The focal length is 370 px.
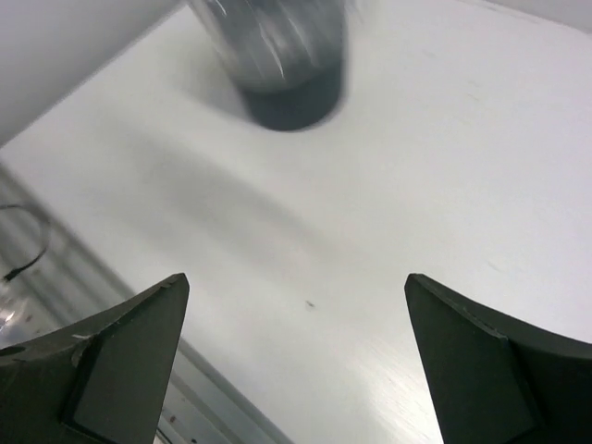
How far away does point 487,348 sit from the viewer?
3.30 inches

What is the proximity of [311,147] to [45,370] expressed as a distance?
45.6 cm

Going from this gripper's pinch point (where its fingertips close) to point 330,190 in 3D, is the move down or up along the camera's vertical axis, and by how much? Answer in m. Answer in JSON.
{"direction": "up", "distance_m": 0.067}

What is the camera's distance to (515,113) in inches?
19.11

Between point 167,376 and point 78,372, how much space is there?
54mm

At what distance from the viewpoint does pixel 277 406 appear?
35.9 cm

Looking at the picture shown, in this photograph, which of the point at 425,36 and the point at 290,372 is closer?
the point at 290,372

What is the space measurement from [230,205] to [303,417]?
26.1 centimetres

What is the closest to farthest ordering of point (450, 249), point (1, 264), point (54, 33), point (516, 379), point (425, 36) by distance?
point (516, 379) → point (450, 249) → point (1, 264) → point (425, 36) → point (54, 33)

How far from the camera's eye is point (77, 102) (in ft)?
1.975

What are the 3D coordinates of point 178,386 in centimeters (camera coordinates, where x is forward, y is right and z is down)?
(37.9, -12.8, 17.0)

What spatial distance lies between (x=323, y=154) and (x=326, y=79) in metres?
0.095

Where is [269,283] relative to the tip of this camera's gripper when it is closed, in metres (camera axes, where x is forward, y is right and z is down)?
(0.269, -0.033, 0.044)

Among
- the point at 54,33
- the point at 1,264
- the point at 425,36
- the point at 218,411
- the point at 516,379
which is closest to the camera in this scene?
the point at 516,379

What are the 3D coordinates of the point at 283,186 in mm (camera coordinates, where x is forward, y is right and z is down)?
(476, -22, -50)

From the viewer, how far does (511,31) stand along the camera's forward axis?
21.78 inches

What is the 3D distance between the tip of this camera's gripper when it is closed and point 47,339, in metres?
0.086

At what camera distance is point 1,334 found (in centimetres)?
41.5

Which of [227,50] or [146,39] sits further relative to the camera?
[146,39]

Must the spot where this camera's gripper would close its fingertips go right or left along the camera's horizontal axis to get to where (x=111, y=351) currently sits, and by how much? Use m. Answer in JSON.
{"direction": "left", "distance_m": 0.045}

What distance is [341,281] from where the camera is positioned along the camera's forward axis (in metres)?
0.409

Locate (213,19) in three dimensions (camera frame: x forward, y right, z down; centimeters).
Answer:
(38.7, -9.4, -21.9)

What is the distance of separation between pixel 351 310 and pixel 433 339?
0.281 m

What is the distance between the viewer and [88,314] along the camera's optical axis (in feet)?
1.406

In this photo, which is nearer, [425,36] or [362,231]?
[362,231]

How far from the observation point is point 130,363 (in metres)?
0.100

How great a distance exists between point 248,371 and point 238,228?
169mm
